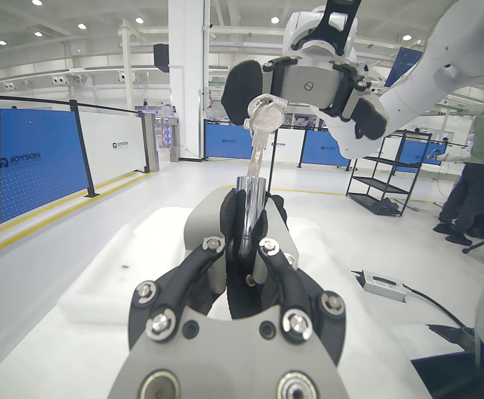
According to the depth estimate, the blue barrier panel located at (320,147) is 486 cm from the camera.
